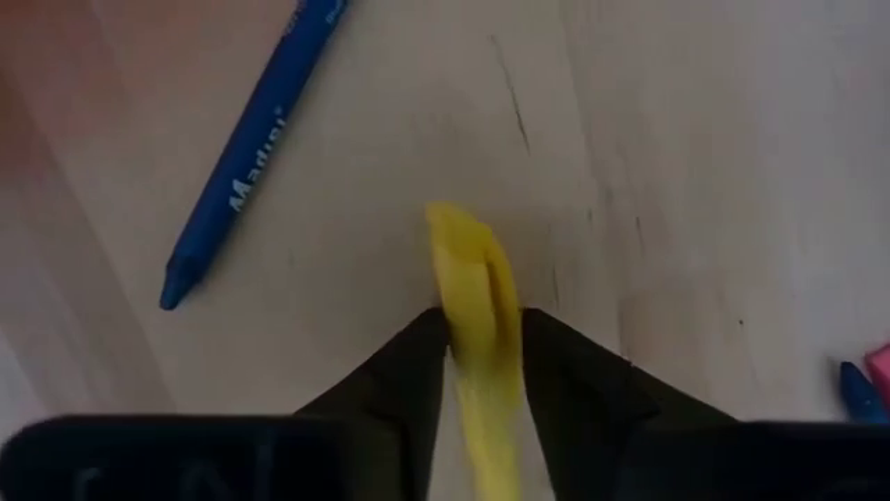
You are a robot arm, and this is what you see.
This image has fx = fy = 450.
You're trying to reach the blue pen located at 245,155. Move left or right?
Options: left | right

left

